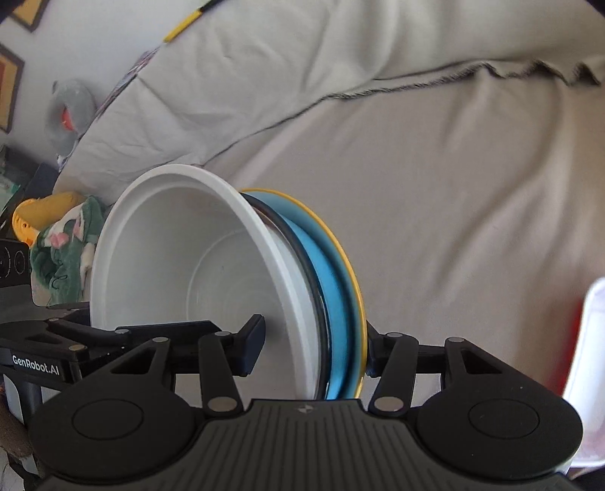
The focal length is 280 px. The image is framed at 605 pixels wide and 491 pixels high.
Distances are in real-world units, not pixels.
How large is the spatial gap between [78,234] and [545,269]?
122.2 centimetres

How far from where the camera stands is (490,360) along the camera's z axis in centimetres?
6.6

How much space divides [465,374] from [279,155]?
0.46 m

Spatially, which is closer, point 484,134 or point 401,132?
point 484,134

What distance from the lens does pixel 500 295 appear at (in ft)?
0.74

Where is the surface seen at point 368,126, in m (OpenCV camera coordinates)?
(0.095, -0.195, 0.389)

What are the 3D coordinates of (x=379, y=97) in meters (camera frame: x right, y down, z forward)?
(0.121, -0.261, 0.404)

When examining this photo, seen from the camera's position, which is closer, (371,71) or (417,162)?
(417,162)

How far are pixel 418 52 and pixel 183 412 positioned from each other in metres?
0.52

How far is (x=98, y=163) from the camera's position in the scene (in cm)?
78.2

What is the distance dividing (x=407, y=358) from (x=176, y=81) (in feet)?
2.18

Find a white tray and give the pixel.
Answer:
[590,347]

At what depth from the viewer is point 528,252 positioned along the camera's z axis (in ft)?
0.72

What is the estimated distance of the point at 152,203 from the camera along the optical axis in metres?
0.13

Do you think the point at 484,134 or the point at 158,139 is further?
the point at 158,139

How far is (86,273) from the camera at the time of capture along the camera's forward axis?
0.80 metres

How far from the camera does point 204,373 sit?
0.218ft

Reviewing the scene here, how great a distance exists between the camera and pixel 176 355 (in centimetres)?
8.0
